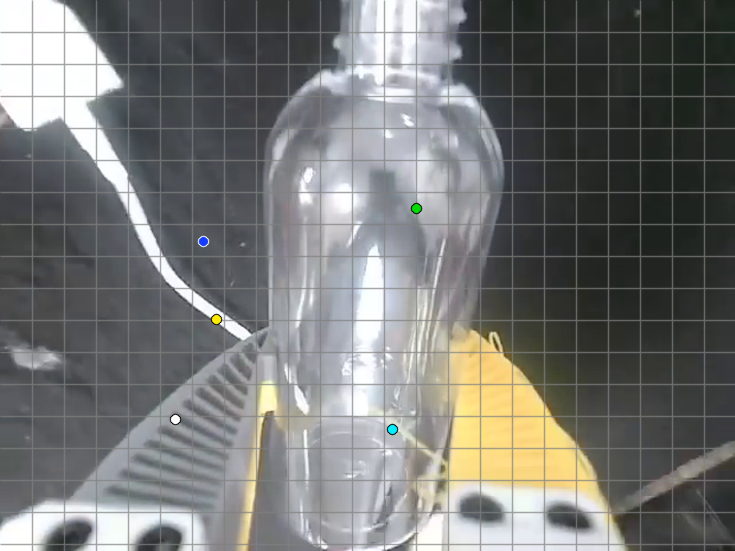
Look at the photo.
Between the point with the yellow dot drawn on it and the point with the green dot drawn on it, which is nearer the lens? point with the green dot drawn on it
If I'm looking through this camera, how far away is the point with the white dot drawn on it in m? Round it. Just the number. 0.10
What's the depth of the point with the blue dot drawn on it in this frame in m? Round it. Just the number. 0.16
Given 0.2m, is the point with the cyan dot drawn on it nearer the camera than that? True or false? True.
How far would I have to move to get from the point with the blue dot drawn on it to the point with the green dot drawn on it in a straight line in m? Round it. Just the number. 0.08
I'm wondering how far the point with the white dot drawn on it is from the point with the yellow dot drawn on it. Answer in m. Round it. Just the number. 0.07
